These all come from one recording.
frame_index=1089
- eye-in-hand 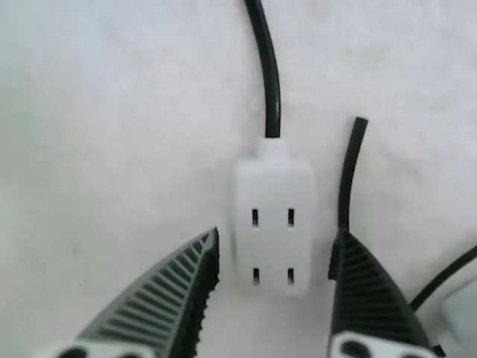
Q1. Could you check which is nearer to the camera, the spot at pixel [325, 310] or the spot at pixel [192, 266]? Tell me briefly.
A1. The spot at pixel [192, 266] is nearer.

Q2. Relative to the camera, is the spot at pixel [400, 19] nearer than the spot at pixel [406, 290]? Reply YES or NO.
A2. YES.

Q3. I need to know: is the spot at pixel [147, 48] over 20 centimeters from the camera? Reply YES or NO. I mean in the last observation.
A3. NO.

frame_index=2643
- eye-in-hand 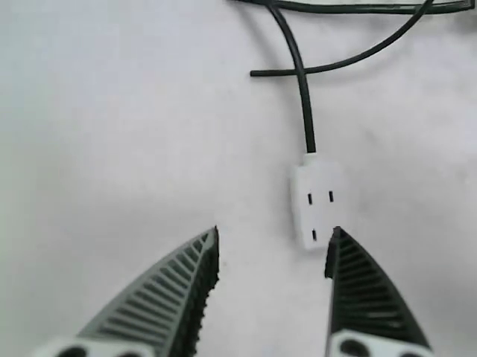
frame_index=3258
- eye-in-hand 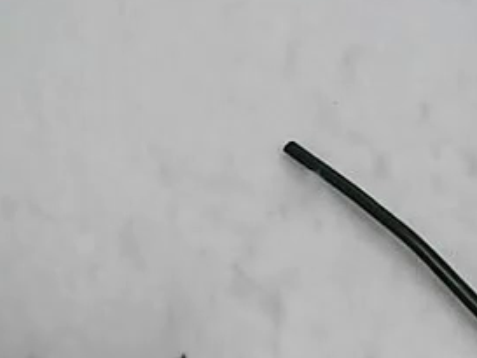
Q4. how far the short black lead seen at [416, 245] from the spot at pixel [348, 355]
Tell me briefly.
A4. Roughly 3.9 centimeters in a straight line.

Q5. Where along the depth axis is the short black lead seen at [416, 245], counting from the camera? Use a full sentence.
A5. The camera is 24.0 centimeters from the short black lead seen at [416, 245].

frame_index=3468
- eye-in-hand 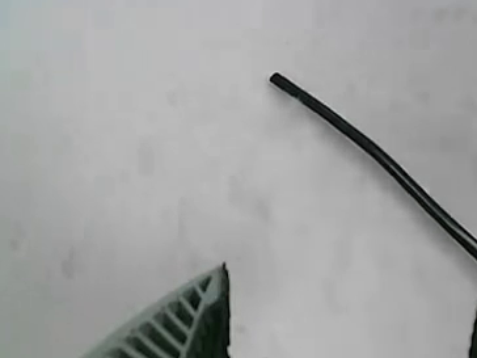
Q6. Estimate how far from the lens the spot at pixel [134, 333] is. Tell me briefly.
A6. Its depth is about 10.3 centimeters.

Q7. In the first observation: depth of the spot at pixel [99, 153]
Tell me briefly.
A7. Roughly 13.6 centimeters.

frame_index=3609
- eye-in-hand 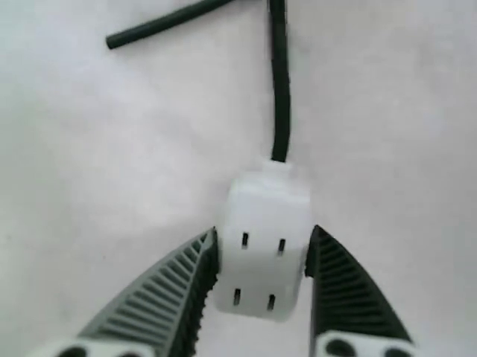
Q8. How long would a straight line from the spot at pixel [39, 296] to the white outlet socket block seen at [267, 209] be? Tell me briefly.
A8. Estimated: 11.8 centimeters.

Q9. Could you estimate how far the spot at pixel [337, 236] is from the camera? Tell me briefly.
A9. 13.1 centimeters, roughly.

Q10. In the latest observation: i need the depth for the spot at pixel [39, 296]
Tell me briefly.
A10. Approximately 15.2 centimeters.

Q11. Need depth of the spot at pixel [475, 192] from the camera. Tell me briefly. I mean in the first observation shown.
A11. About 12.7 centimeters from the camera.

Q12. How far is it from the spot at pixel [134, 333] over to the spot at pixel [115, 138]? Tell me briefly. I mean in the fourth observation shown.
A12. Somewhere around 15.9 centimeters.

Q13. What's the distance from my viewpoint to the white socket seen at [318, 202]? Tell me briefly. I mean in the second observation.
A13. The white socket seen at [318, 202] sits about 21.0 centimeters away.

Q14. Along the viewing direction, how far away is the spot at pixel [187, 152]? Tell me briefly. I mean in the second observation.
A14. The camera is 22.0 centimeters from the spot at pixel [187, 152].

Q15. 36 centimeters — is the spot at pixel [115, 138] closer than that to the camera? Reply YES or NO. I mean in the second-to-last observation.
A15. YES.

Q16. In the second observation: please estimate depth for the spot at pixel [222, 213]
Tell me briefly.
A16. Estimated at 22.2 centimeters.

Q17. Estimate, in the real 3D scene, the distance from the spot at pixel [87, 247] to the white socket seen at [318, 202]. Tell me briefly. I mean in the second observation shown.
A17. About 16.7 centimeters, straight-line.

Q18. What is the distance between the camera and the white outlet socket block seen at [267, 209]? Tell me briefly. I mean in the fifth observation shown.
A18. I'd estimate 10.5 centimeters.

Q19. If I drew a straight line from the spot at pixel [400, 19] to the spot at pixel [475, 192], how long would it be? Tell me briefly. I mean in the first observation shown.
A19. Straight line: 6.9 centimeters.

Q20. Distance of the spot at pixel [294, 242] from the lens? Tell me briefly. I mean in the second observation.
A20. The camera is 21.7 centimeters from the spot at pixel [294, 242].

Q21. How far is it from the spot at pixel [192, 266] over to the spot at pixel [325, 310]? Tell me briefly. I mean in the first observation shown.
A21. About 7.4 centimeters, straight-line.

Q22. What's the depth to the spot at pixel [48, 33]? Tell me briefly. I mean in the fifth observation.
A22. It's 11.4 centimeters away.

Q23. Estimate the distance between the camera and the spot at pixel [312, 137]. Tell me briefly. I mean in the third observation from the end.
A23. Approximately 26.6 centimeters.

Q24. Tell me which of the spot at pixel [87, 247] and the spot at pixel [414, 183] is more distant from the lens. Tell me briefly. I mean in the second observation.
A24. the spot at pixel [87, 247]

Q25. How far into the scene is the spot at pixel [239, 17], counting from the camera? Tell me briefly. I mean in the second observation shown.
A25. Looks like 20.0 centimeters.

